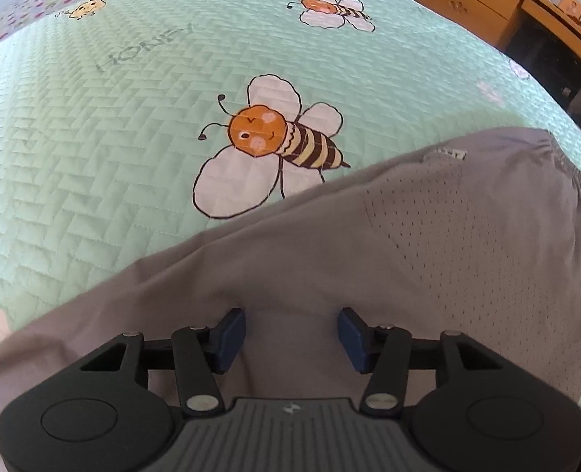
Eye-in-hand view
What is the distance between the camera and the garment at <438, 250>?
17.0 centimetres.
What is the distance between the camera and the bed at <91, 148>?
18.4 centimetres.
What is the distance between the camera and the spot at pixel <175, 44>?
26.5 centimetres.
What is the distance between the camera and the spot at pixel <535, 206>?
20.8 centimetres.
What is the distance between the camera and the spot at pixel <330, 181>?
18.8 centimetres.
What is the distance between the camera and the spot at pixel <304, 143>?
20.6 centimetres.
